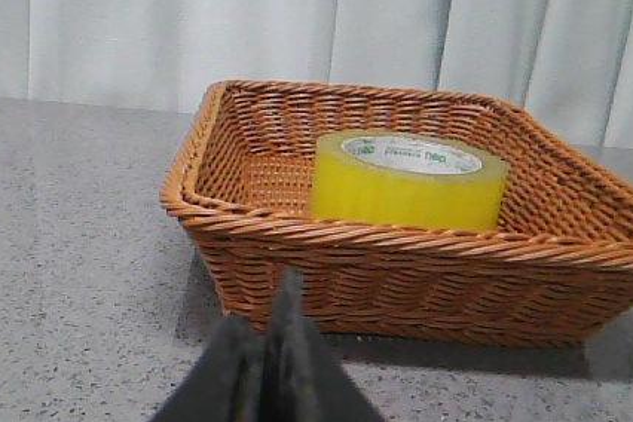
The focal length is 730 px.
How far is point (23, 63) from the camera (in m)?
0.768
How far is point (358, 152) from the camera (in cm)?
45.4
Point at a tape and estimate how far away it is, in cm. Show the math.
Pixel: (376, 176)
Edge pixels: (314, 170), (505, 188)
Size in pixels = √((505 - 314)² + (188 - 170)²) = 192 px
Actual size ≈ 10.5 cm
Distance from the camera = focal length × actual size / size in pixels = 730 × 10.5 / 192 = 39.9 cm
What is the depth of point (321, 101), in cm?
60.2
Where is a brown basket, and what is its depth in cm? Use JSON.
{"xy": [584, 244], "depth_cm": 30.0}
